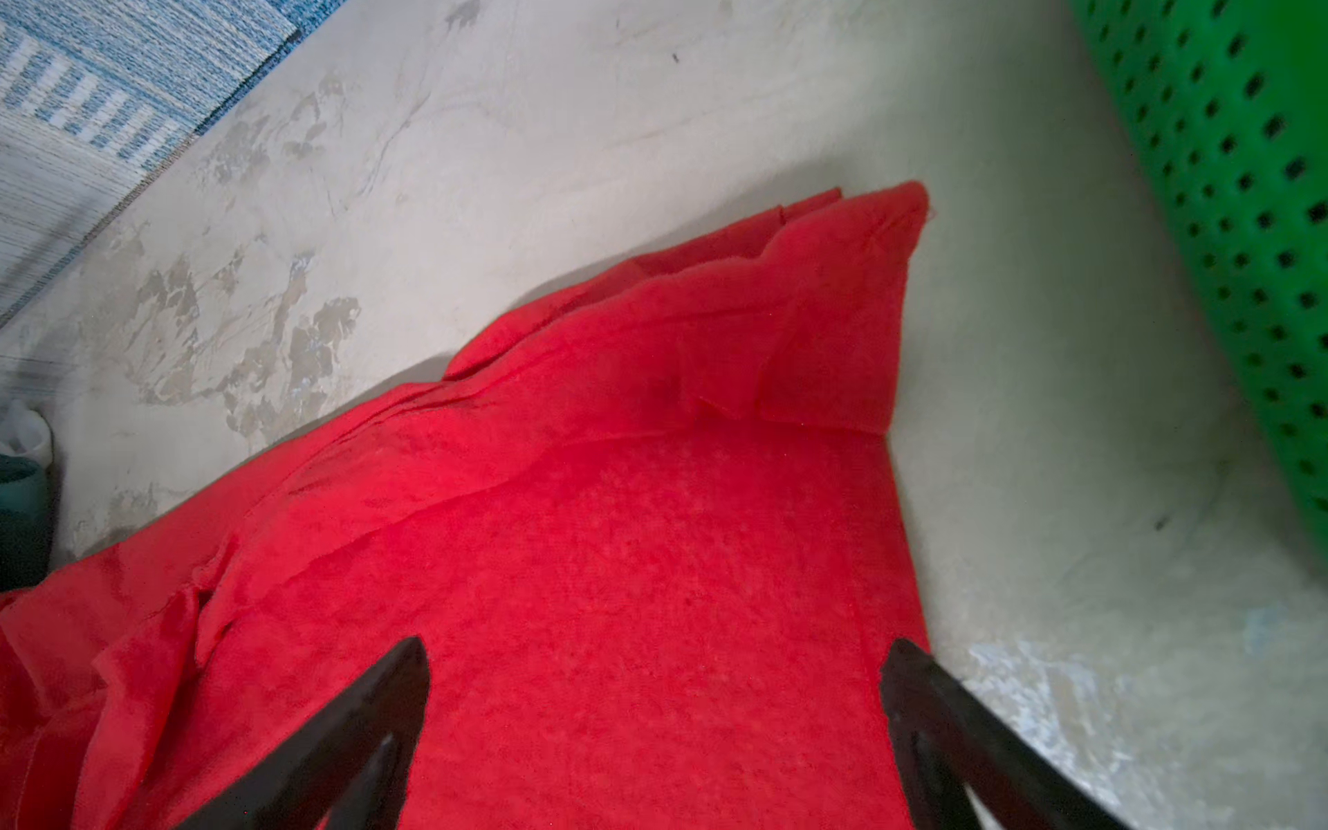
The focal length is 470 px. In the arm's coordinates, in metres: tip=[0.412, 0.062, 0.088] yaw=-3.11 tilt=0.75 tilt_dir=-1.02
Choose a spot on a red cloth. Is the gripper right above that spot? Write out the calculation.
Red cloth: at (615, 511)
Going straight down, the gripper lands at: (735, 605)
Gap right in the picture ≈ -0.045 m
Gap up in the picture ≈ 0.028 m
Picture right, in the arm's axes = (cos(yaw), sin(yaw)) = (cos(-3.11), sin(-3.11)) = (-1.000, -0.032)
Picture up, in the arm's axes = (-sin(yaw), cos(yaw)) = (0.032, -1.000)
Move = gap right * picture right + gap up * picture up = -0.045 * (-1.000, -0.032) + 0.028 * (0.032, -1.000) = (0.046, -0.027) m
Target = tip + move = (0.412, 0.062) + (0.046, -0.027) = (0.458, 0.035) m
Distance to move = sqrt(0.046^2 + (-0.027)^2) = 0.053 m
Lined up (within 0.02 m)? 0.053 >= 0.02, so no
